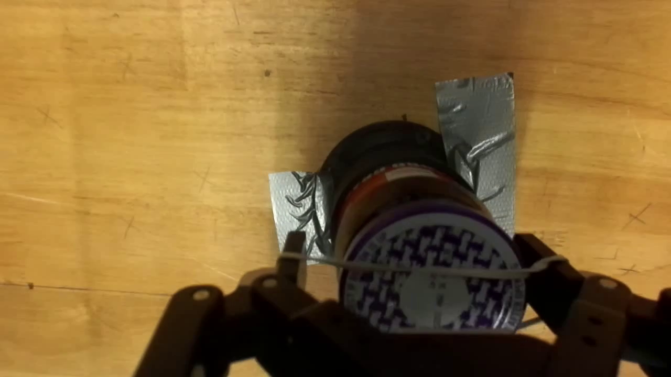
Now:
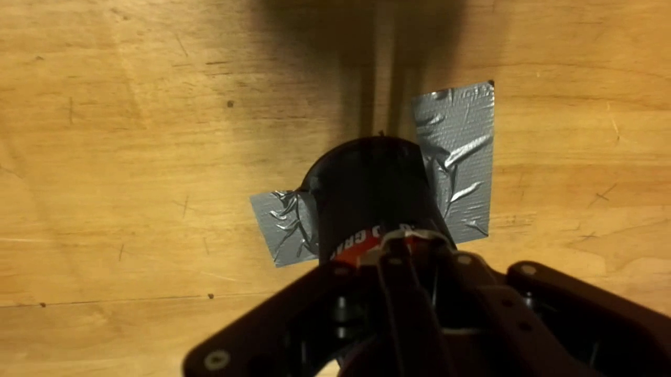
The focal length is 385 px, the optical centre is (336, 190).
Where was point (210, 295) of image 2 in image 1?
hidden
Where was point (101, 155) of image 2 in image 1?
[140, 113]
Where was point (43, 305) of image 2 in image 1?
[31, 286]
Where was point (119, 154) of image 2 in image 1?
[156, 113]
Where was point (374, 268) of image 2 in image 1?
on the gripper
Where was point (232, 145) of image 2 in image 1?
[262, 116]
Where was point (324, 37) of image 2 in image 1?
[359, 18]
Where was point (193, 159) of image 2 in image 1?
[223, 127]
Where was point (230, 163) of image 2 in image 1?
[257, 134]
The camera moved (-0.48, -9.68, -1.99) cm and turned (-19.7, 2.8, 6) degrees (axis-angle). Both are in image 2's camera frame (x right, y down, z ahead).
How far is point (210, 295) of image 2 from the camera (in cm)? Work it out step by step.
Same point in image 1: hidden, so can't triangulate
Estimated depth: about 31.5 cm
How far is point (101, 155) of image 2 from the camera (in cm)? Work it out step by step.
Same point in image 1: (140, 113)
Lens distortion: small
With the camera's turn undone = (140, 113) rotated by (19.7, -2.8, -6) degrees = (71, -19)
Shift in y = -19 - 155 = -174 px
Pixels from centre = -19 - 190 = -209 px
Depth = (focal length * move down - pixels from centre * move ahead) / shift = (385 * (-9.68) - (-209) * (-1.99)) / (-174) = (-3726.8 - 415.91) / (-174) = -4142.71 / (-174) = 23.8 cm
